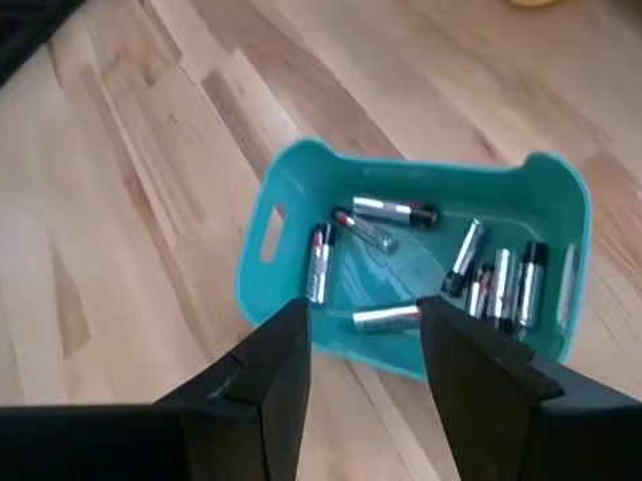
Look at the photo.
pixel (258, 136) depth from viewpoint (millimeters) = 325
pixel (258, 136) to pixel (304, 150) straight line (millimeters) = 105
pixel (171, 92) z distance from camera (millimeters) = 379
closer to viewer pixel (51, 262) vs pixel (605, 333) = pixel (605, 333)
measured depth of pixel (304, 150) (millimeters) = 232
range to pixel (631, 83) (millimeters) = 228
pixel (416, 366) depth estimate (millimeters) = 230
3D dist pixel (631, 83) to pixel (51, 262) (millimeters) = 448
